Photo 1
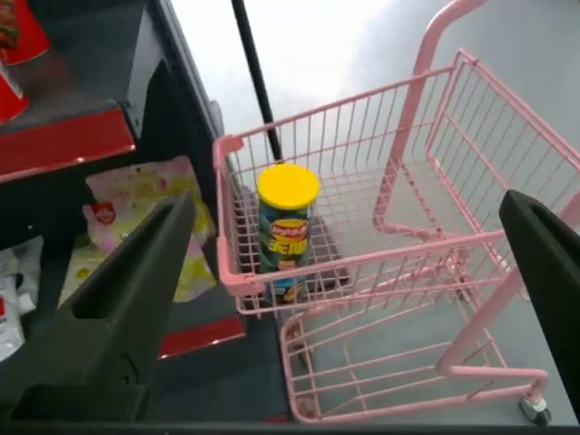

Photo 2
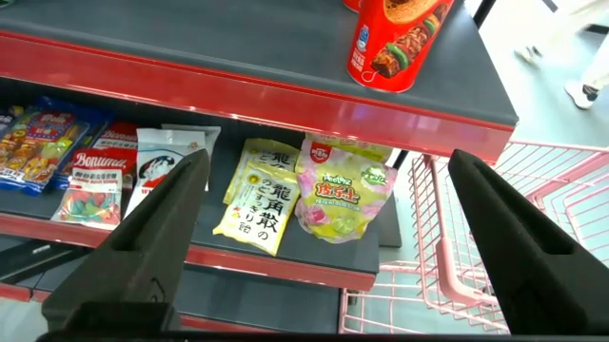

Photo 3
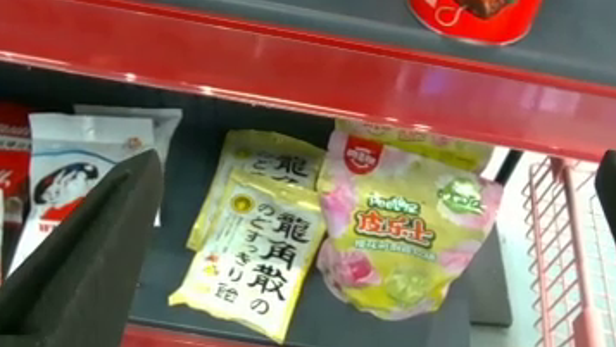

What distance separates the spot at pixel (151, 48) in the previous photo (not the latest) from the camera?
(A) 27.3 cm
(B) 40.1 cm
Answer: A
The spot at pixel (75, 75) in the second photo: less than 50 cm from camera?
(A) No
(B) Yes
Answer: B
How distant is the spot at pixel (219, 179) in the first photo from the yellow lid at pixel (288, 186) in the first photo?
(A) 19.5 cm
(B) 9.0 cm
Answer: A
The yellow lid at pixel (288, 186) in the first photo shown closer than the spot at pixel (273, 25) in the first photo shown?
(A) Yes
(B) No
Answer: A
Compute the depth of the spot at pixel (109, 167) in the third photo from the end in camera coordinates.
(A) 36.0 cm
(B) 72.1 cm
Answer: B
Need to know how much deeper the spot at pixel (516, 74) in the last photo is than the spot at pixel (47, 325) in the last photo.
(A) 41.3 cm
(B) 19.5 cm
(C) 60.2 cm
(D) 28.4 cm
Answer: B
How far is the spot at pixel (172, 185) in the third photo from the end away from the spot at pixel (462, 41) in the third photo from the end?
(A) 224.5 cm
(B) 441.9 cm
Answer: A
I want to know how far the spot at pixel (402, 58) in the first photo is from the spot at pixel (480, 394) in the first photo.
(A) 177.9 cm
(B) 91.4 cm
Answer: A
